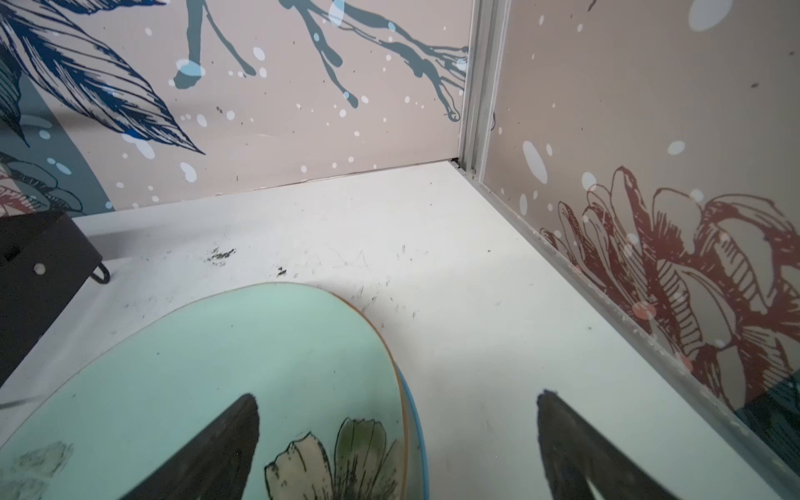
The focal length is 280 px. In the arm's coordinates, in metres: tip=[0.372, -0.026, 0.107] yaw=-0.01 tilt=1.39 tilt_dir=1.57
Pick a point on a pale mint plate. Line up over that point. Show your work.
Pale mint plate: pixel (279, 341)
Spot straight below the gripper: (399, 469)
Gap right in the picture ~ -0.086 m
Gap up in the picture ~ 0.078 m
Picture right, in the arm's axes = (cos(yaw), sin(yaw)) = (cos(-0.01), sin(-0.01)) = (1.000, -0.010)
Picture up, in the arm's axes = (-sin(yaw), cos(yaw)) = (0.010, 1.000)
Move = gap right * picture right + gap up * picture up = -0.086 * (1.000, -0.010) + 0.078 * (0.010, 1.000) = (-0.085, 0.079) m
Target = tip + move = (0.372, -0.026) + (-0.085, 0.079) = (0.287, 0.053) m
Length of the move = sqrt((-0.085)**2 + 0.079**2) = 0.116 m
Lined up to begin with (within 0.02 m)? 0.116 >= 0.02, so no
